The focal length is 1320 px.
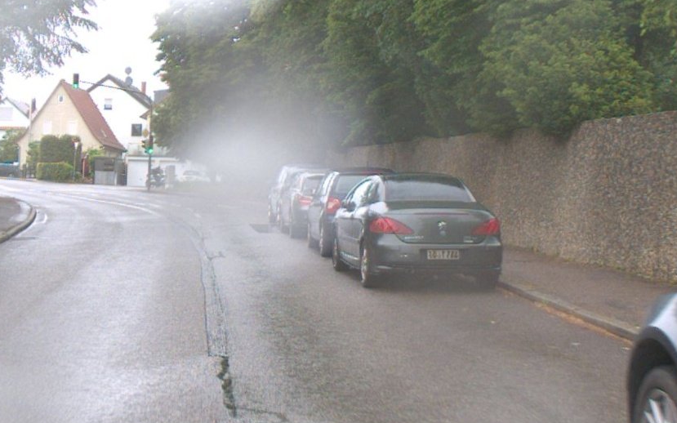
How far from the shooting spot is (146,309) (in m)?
13.6

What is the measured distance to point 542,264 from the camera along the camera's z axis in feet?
66.5

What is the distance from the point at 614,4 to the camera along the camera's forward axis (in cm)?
2781

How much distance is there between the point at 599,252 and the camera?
20.7m

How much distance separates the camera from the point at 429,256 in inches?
640

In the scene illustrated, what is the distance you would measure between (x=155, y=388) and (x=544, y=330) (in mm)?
4876

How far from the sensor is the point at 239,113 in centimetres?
7242

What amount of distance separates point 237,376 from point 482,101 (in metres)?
17.8

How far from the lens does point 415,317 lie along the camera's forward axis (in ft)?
45.3

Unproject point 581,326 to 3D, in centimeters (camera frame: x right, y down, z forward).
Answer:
(235, 106, 1314)

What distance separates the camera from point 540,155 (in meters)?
24.6

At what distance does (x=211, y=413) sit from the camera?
26.9 ft

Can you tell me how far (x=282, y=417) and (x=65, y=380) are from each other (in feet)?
6.53

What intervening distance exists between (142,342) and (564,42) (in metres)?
12.5

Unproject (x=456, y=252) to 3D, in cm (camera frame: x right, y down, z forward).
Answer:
(143, 48, 1634)

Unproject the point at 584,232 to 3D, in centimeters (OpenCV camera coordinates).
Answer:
(393, 32, 2162)

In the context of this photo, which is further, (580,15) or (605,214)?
(580,15)

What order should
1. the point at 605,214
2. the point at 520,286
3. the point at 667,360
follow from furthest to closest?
the point at 605,214 → the point at 520,286 → the point at 667,360

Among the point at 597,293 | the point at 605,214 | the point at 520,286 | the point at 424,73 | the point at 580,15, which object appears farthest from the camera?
the point at 424,73

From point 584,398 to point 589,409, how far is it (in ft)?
0.91

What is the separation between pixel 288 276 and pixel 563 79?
20.3 feet

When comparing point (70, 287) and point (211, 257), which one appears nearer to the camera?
point (70, 287)

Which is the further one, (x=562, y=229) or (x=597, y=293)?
(x=562, y=229)
